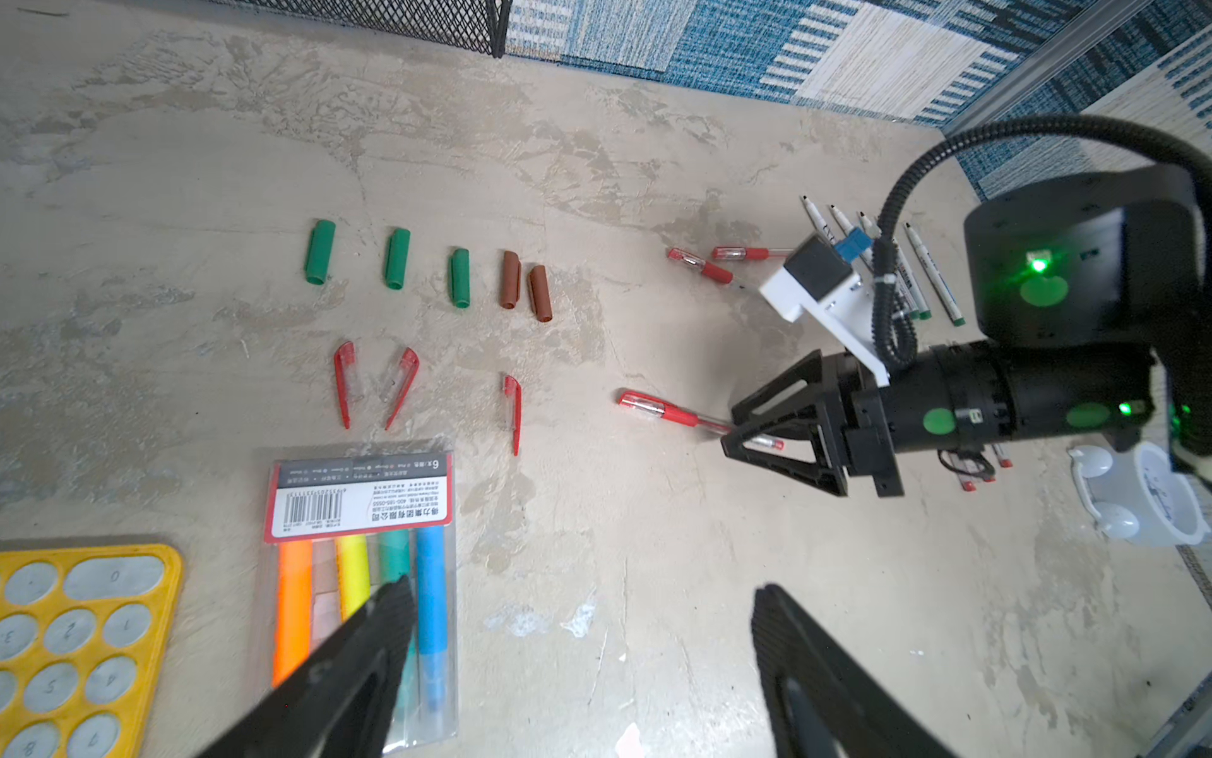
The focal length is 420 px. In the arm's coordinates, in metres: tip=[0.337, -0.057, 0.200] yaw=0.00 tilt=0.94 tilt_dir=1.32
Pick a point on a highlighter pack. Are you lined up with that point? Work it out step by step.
Highlighter pack: pixel (357, 499)
Spot straight below the gripper: (491, 589)
Offset right in the picture ≈ -0.077 m
Offset up in the picture ≈ 0.042 m
Picture right, in the arm's axes = (cos(yaw), sin(yaw)) = (cos(0.00), sin(0.00)) = (1.000, 0.000)
Picture up, in the arm's axes = (-sin(yaw), cos(yaw)) = (0.000, 1.000)
Move = offset right × picture right + offset up × picture up = -0.077 × (1.000, 0.000) + 0.042 × (0.000, 1.000) = (-0.077, 0.042) m
New position = tip + move = (0.337, -0.057) + (-0.077, 0.042) = (0.260, -0.015) m
Distance to move = √((-0.077)² + 0.042²) = 0.088 m
Lined up (within 0.02 m)? 0.088 ≥ 0.02, so no
